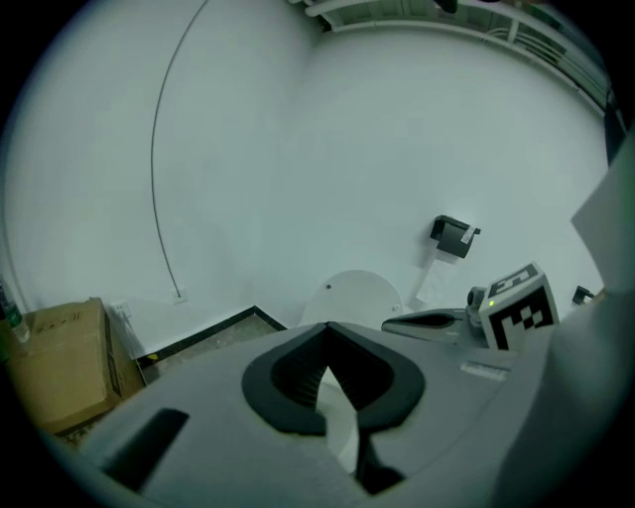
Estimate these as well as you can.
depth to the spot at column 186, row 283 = 67 centimeters
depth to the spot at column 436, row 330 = 13 centimeters
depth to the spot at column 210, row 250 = 76 centimeters
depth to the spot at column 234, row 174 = 71 centimeters
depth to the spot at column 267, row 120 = 71 centimeters
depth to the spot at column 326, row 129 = 71 centimeters
